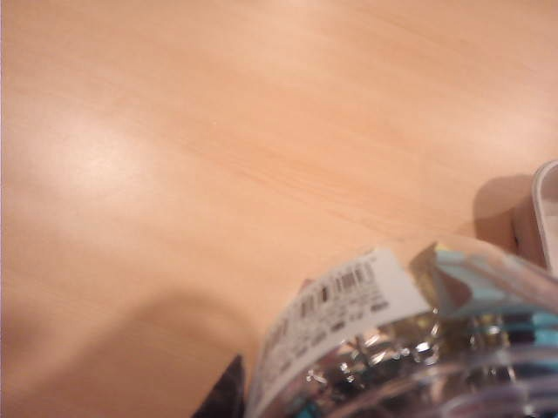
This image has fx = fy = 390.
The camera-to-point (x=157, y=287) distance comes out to 11 in.
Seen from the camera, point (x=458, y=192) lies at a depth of 13 in.
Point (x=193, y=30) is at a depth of 14 in.
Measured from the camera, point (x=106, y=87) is 13 in away.
